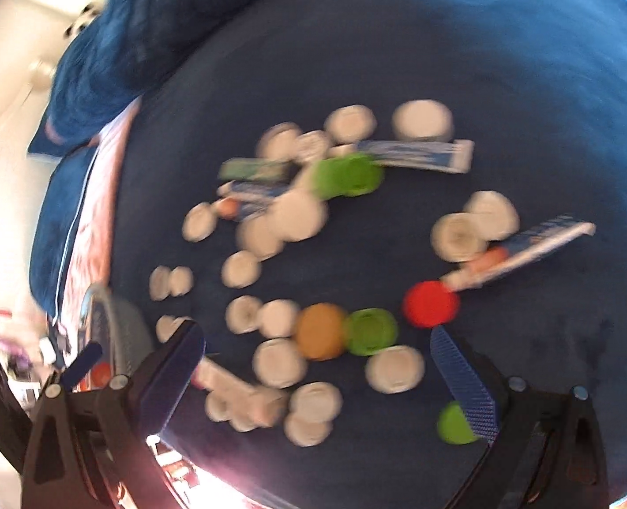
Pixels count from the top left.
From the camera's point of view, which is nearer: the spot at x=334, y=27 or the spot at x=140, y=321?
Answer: spot at x=334, y=27
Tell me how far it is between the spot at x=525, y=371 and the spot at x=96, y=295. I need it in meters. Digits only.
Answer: 0.460
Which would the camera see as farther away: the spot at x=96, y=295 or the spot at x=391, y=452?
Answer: spot at x=96, y=295
